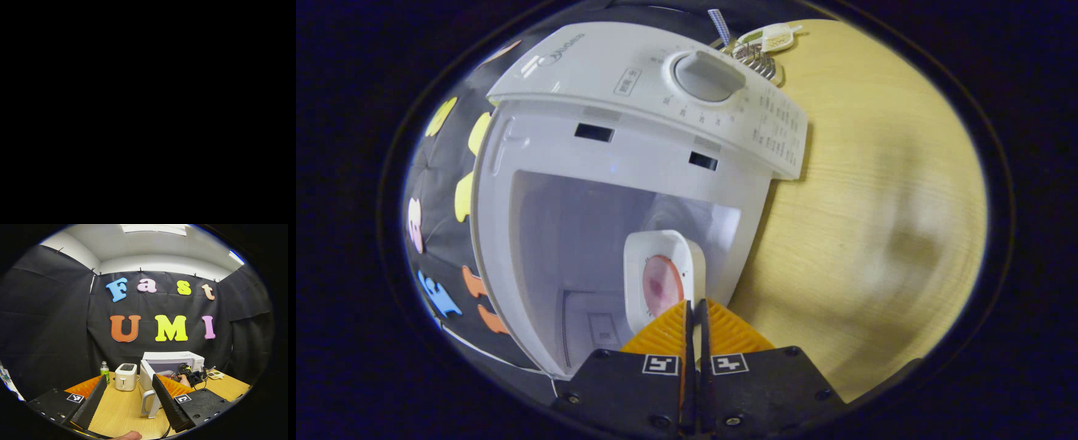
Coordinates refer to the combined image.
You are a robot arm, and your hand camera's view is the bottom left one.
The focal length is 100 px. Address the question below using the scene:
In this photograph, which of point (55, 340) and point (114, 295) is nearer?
point (55, 340)

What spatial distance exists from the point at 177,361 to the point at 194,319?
2.154ft

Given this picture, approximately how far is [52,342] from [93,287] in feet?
2.930

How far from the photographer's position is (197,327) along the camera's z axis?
946mm

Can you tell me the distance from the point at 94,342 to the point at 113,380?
0.529 m

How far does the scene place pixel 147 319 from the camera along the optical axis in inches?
38.52

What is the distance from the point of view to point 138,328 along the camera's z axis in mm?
967

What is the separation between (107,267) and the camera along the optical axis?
4.377 ft

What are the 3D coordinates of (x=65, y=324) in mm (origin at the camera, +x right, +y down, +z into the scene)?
(-691, -77, 644)

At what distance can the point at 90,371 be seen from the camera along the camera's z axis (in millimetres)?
877

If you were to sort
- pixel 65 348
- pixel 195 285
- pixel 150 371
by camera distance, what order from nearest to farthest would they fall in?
pixel 150 371, pixel 65 348, pixel 195 285

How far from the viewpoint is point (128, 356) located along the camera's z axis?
36.66 inches

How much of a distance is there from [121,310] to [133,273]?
612mm

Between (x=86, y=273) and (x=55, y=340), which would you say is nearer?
(x=55, y=340)

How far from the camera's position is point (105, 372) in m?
0.535

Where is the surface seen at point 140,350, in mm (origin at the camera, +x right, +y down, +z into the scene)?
(-29, 213, 943)

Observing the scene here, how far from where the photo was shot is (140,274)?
1.030 m
